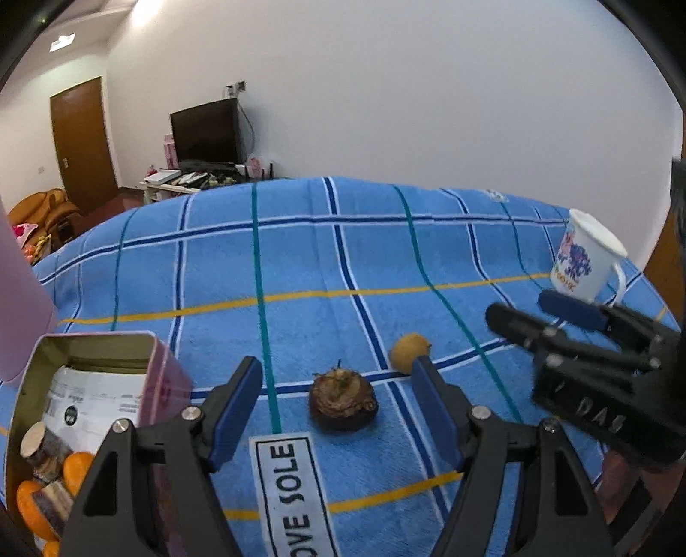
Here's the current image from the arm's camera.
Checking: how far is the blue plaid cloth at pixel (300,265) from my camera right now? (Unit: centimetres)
About 23.1 centimeters.
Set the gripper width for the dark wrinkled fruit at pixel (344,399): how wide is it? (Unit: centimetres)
About 3.8 centimeters.
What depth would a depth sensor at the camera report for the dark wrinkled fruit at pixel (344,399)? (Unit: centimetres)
About 13.3 centimeters.
